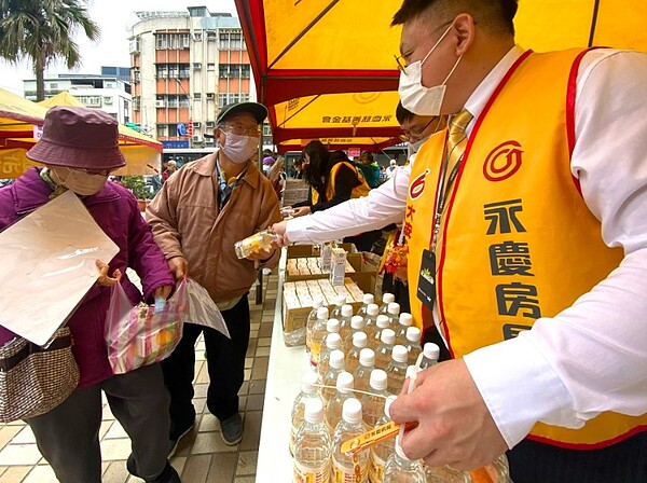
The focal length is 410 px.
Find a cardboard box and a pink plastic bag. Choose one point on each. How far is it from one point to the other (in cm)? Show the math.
Cardboard box: pixel (313, 291), depth: about 141.5 cm
Pink plastic bag: pixel (142, 329), depth: about 109.8 cm
Gap in the image plane: about 44.8 cm
Depth gap = 141.5 - 109.8 = 31.7 cm
Distance = sqrt(gap in the image plane^2 + depth gap^2) = sqrt(44.8^2 + 31.7^2) = 54.9 cm
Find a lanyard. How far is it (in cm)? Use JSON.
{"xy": [444, 193], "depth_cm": 83.0}
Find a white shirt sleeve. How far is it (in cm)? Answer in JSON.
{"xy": [355, 212], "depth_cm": 122.9}
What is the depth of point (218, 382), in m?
1.677
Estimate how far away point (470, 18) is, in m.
0.778
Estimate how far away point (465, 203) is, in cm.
73.9
